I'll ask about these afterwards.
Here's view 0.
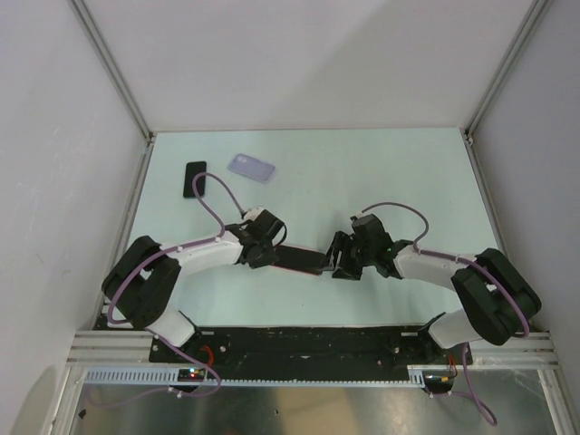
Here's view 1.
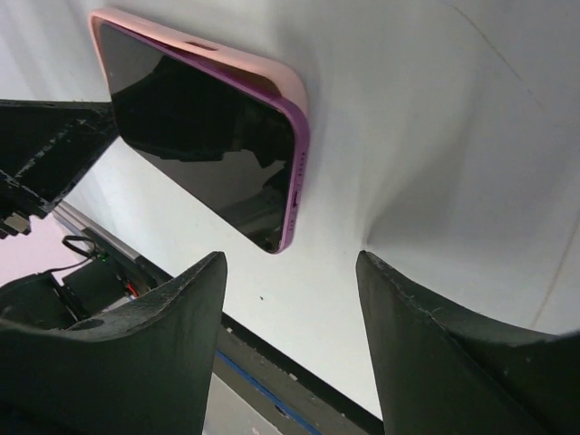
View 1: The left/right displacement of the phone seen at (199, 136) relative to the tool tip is 4.5 centimetres left.
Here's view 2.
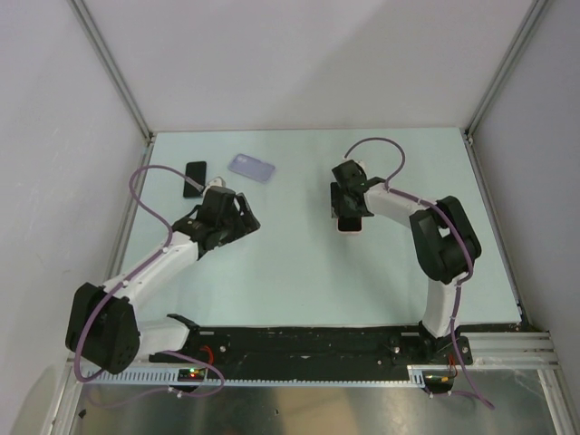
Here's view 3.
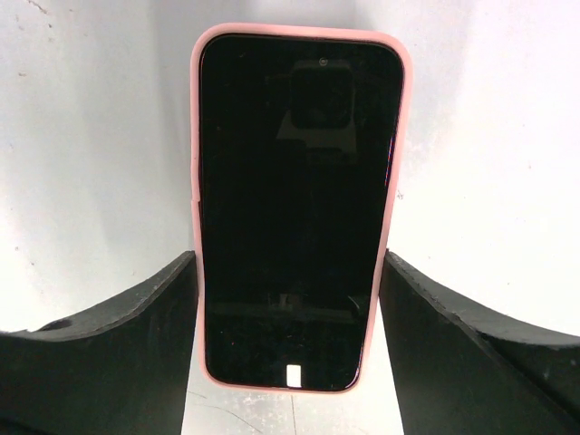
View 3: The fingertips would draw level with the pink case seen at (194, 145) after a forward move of 2.0 centimetres.
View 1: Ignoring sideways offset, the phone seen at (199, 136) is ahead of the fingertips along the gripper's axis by 6.1 centimetres.
